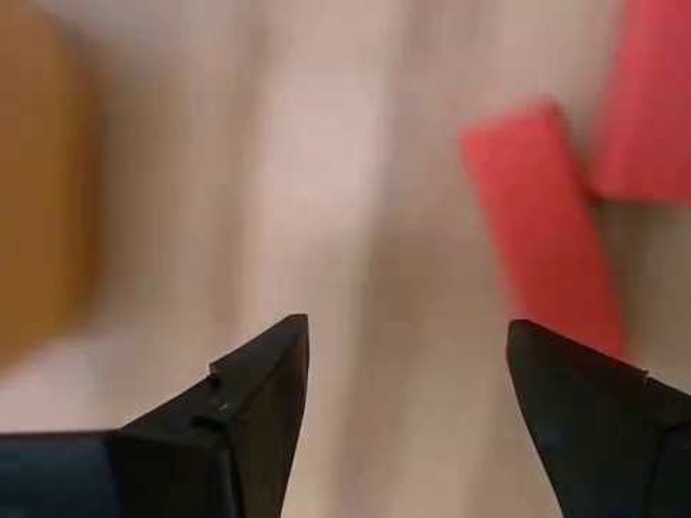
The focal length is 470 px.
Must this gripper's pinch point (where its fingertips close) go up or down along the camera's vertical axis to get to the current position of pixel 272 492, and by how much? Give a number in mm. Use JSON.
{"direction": "down", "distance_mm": 20}

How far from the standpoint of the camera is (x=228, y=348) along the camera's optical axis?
158mm

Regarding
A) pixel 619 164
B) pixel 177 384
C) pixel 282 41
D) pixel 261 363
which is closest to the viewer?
pixel 261 363

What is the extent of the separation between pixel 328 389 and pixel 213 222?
6.6 centimetres

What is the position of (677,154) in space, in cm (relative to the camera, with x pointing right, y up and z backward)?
(8.0, 2.5, -10.8)

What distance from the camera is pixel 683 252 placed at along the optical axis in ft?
0.401

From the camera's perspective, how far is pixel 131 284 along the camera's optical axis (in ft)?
0.534

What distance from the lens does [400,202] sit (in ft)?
0.452

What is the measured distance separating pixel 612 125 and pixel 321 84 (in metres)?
0.079

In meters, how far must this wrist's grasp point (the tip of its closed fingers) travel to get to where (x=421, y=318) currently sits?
0.034

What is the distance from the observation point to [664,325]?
0.126m

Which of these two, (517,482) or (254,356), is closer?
(254,356)

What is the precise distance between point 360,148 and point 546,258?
6.1cm

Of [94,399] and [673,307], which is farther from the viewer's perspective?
[94,399]

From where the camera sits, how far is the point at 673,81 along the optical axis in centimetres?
10.6

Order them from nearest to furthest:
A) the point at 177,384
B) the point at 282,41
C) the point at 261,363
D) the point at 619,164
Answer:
the point at 261,363, the point at 619,164, the point at 282,41, the point at 177,384

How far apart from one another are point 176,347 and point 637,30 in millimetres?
162

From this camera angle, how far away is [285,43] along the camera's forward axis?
0.138 metres

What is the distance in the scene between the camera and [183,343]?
16.2cm

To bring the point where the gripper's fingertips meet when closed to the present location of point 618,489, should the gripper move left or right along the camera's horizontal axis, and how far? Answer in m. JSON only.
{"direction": "right", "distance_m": 0.022}

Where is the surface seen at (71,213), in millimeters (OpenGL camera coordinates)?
(-92, 15, -161)

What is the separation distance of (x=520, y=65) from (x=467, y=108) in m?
0.018

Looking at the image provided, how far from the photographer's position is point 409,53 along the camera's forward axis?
0.131 m

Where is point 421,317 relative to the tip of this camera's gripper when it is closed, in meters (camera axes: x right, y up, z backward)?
(0.007, 0.002, -0.033)

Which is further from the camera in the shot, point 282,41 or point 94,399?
point 94,399

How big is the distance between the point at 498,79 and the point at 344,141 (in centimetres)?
4.7

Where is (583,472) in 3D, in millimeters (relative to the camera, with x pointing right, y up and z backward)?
(37, -33, -70)
